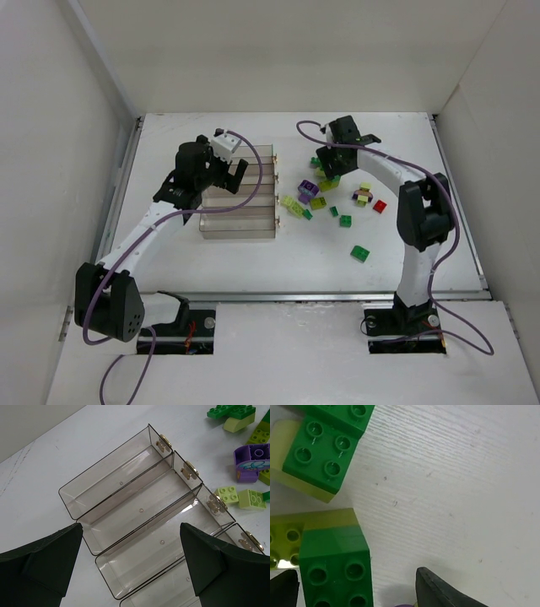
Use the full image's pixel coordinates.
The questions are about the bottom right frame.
How far forward must the end effector still travel before its fingertips come level with the yellow-green wedge at 277,448? Answer in mm. Answer in a sentence. The fingertips would come level with the yellow-green wedge at 277,448 after a forward move of 57 millimeters.
lateral offset of the yellow-green wedge at 277,448 from the gripper fingers? Answer in mm. Answer in a sentence. Measured sideways from the fingers, the position of the yellow-green wedge at 277,448 is 43 millimeters left.
